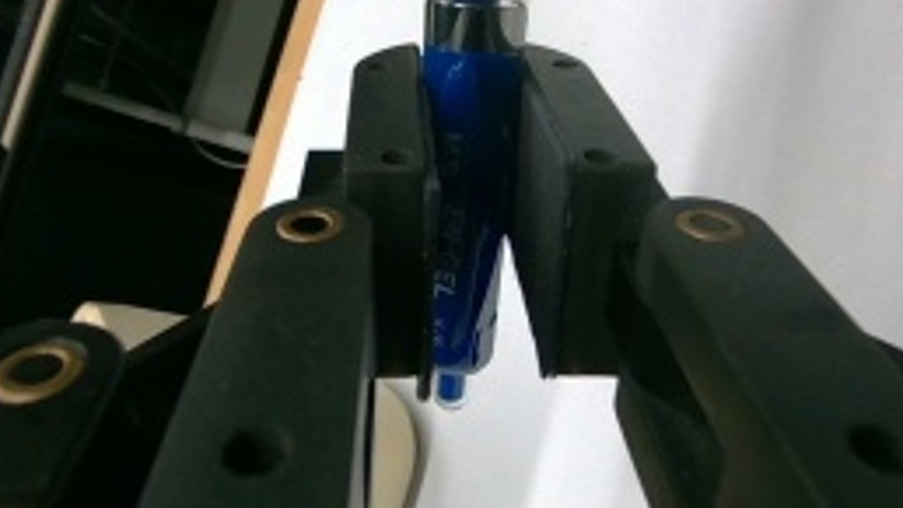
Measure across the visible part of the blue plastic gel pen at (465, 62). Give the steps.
True size: about 1.3 cm
Opposite edges: (426, 61), (520, 65)
Size in the image = sqrt((520 - 426)^2 + (65 - 61)^2) = 94 px
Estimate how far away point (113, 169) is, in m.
1.638
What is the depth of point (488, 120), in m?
0.107
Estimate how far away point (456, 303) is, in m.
0.112
